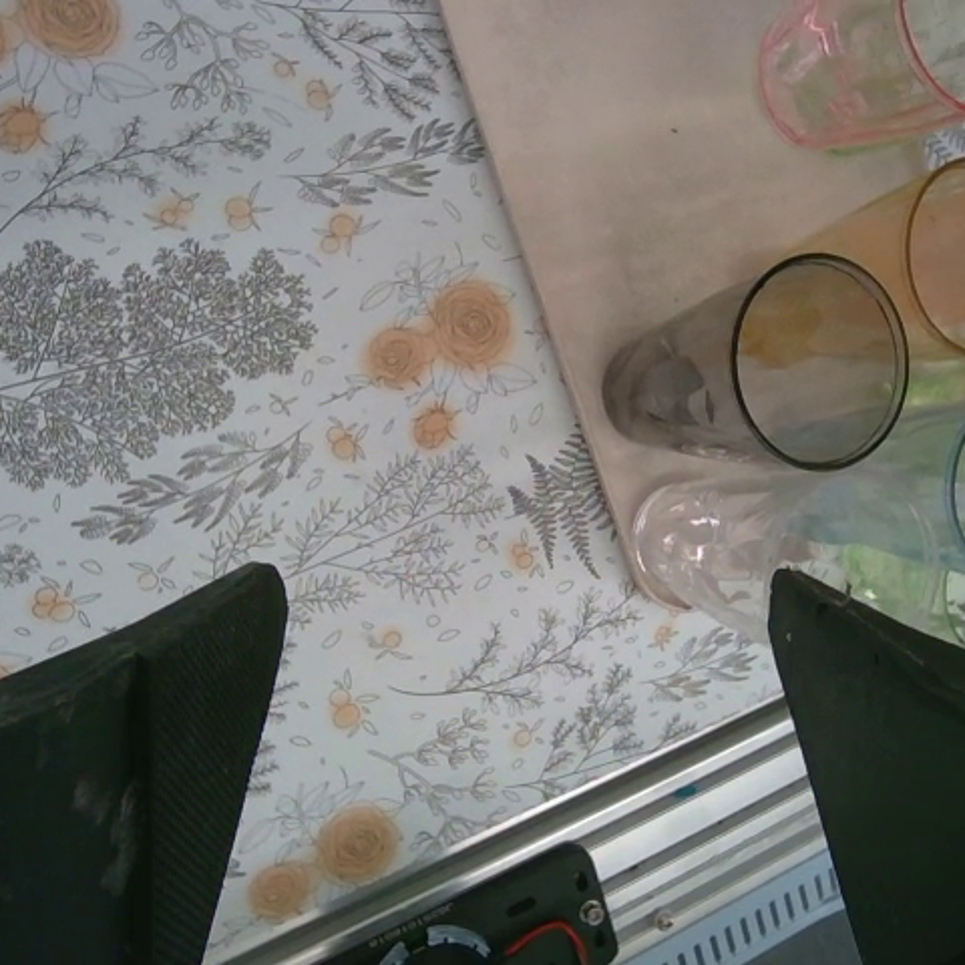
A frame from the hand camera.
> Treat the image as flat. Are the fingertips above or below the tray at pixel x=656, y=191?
Below.
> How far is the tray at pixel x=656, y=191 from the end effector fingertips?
13 in.
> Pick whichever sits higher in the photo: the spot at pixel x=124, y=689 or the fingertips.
The fingertips.
